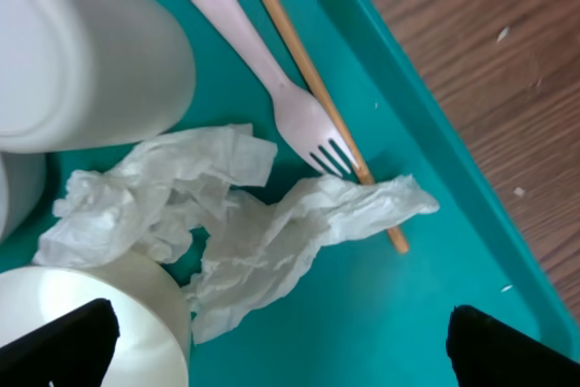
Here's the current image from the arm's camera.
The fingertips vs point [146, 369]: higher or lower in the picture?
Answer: higher
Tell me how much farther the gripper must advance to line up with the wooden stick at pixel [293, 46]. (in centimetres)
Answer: roughly 11 centimetres
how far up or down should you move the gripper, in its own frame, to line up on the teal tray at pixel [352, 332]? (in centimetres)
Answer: down 11 centimetres
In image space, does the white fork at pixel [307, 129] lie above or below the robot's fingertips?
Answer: above
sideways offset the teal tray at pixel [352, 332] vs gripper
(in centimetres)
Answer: right 5 centimetres
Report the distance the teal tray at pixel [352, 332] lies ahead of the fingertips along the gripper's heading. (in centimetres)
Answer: roughly 9 centimetres
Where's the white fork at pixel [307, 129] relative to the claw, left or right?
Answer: right
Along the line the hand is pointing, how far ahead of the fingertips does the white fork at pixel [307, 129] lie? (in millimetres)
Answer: roughly 99 millimetres
